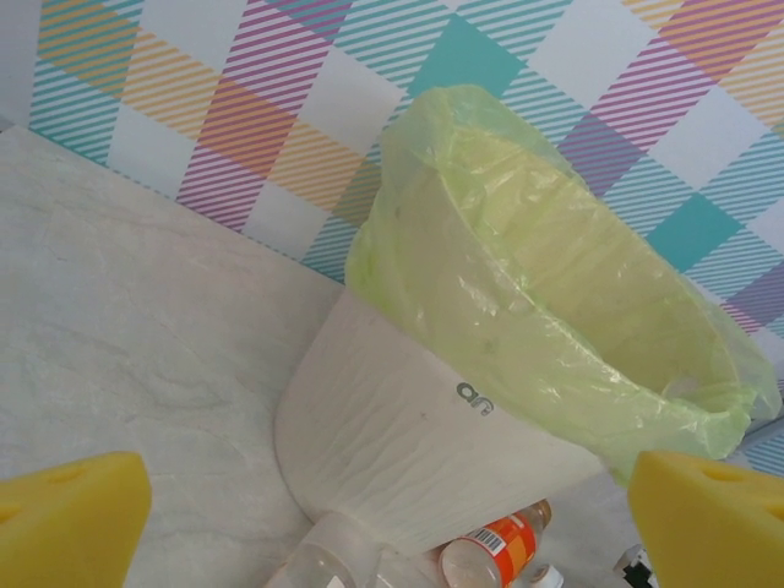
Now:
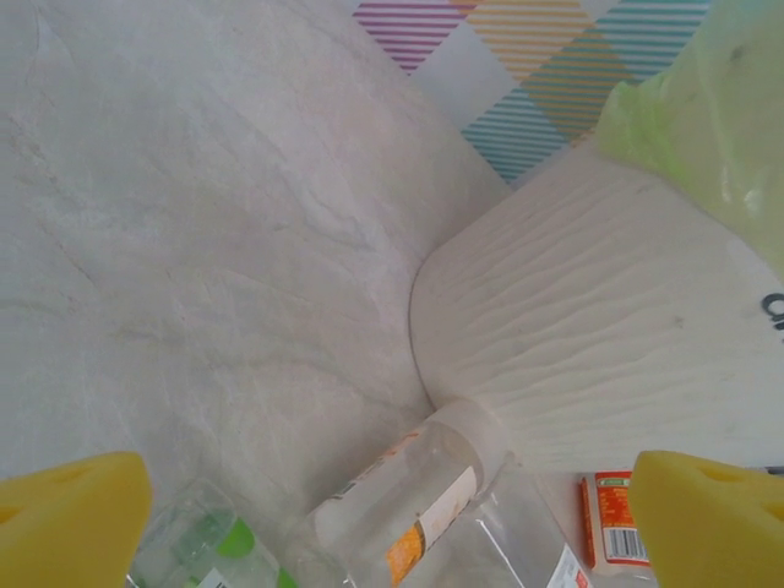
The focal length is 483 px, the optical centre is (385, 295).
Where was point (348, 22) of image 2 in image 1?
[172, 209]
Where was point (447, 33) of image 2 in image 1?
[258, 192]
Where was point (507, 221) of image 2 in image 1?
[316, 353]
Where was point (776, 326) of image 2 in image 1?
[471, 405]
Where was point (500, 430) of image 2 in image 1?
[366, 530]
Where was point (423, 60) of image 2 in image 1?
[247, 216]
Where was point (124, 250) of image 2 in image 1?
out of view
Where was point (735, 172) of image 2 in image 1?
[408, 302]
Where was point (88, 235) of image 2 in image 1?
out of view
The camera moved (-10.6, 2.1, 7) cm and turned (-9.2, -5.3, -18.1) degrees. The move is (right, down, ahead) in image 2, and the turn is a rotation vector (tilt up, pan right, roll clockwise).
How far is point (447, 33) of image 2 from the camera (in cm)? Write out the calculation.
Match in image 1: (258, 192)
Lens distortion: small
Without the rotation = (258, 192) rotated by (9.2, 5.3, 18.1) degrees = (350, 82)
Shift in x = 350 - 447 = -97 px
Pixels from centre = 350 - 385 = -35 px
Depth = (focal length × move right - pixels from centre × move ahead) / shift = (483 × (-10.6) - (-35) × 7) / (-97) = (-5119.8 - (-245)) / (-97) = -4874.8 / (-97) = 50.3 cm
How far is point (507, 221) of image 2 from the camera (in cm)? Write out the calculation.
Match in image 1: (316, 353)
Lens distortion: small
Without the rotation = (316, 353) rotated by (9.2, 5.3, 18.1) degrees = (358, 259)
Shift in x = 358 - 507 = -149 px
Pixels from centre = 358 - 385 = -27 px
Depth = (focal length × move right - pixels from centre × move ahead) / shift = (483 × (-10.6) - (-27) × 7) / (-149) = (-5119.8 - (-189)) / (-149) = -4930.8 / (-149) = 33.1 cm
